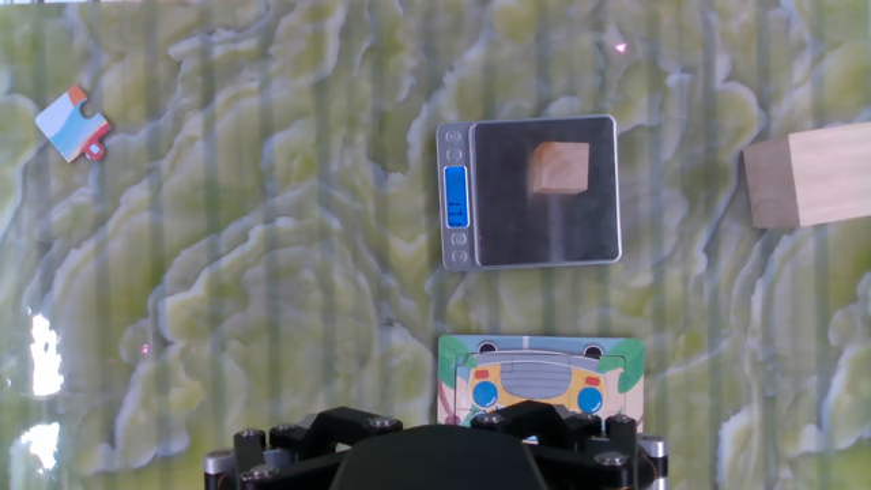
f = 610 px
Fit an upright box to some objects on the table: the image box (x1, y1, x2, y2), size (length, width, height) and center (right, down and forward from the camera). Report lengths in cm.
1. digital kitchen scale: [437, 114, 622, 271]; [12.6, 10.4, 4.6]; [6.6, -3.6, 42.4] cm

